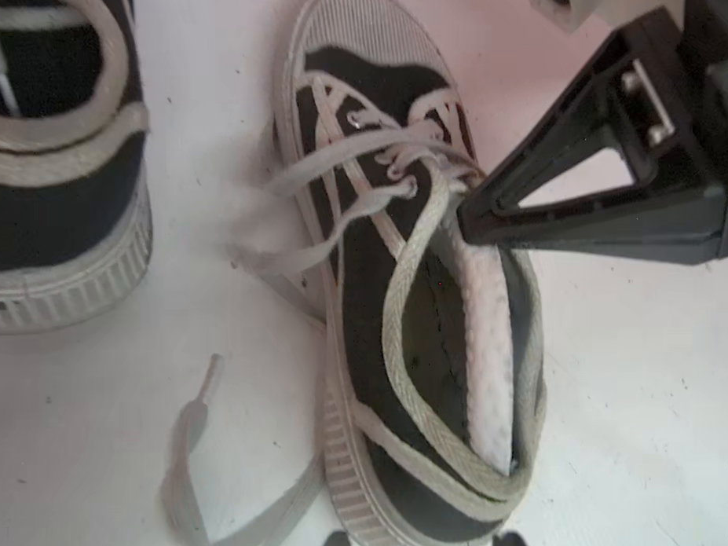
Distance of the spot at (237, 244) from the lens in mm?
234 millimetres
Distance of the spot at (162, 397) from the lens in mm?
209 millimetres
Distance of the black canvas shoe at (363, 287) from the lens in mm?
184 millimetres
